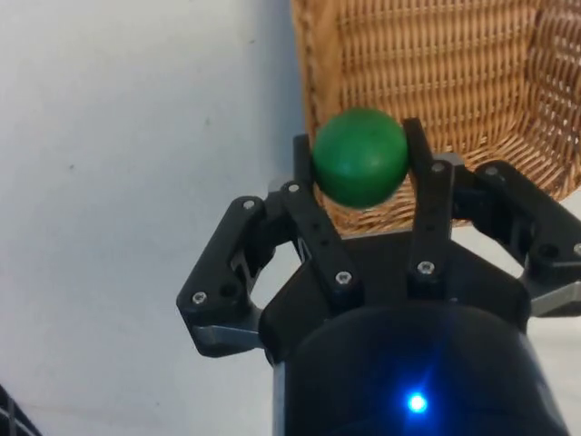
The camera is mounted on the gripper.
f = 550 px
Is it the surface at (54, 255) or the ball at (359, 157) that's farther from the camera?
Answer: the surface at (54, 255)
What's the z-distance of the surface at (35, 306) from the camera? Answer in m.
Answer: 0.535 m
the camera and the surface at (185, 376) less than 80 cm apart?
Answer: yes
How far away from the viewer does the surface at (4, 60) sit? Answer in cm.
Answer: 38.0 cm
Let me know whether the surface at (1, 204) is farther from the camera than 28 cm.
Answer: yes
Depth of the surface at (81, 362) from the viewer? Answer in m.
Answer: 0.593 m
